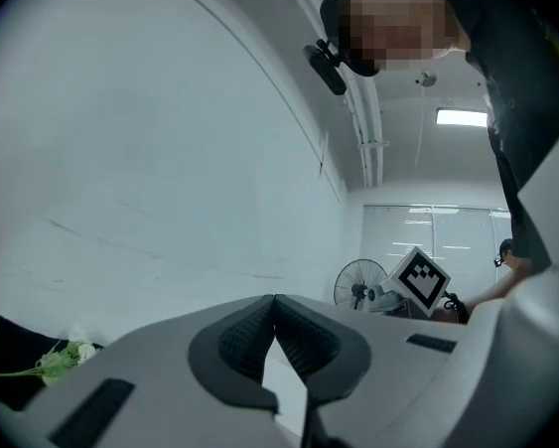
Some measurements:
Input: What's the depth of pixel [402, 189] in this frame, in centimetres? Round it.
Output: 197 centimetres
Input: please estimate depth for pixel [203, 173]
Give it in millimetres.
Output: 462 millimetres
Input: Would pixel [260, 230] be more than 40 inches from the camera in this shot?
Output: No
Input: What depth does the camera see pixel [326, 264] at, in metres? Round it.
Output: 1.56 metres
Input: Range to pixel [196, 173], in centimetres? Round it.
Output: 44 centimetres
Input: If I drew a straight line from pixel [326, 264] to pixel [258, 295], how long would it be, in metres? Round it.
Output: 1.05 metres
